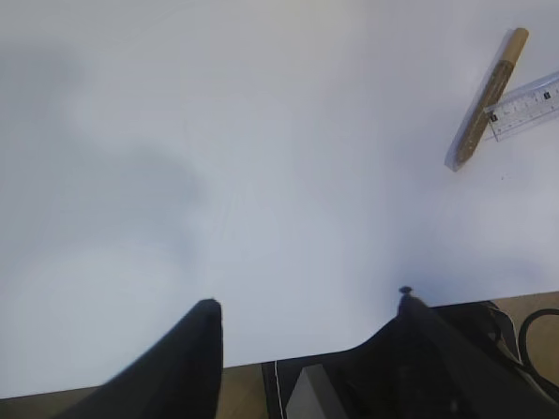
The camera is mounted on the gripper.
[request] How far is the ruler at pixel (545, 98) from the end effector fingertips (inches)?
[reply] I estimate 14.2 inches.
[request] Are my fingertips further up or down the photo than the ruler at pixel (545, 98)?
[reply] In the photo, the fingertips appear further down.
